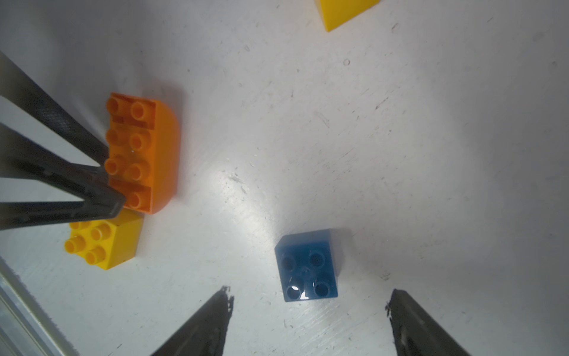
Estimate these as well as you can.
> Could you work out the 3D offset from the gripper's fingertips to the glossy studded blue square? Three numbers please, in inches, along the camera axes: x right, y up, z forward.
(0.1, 0.6, 0.6)
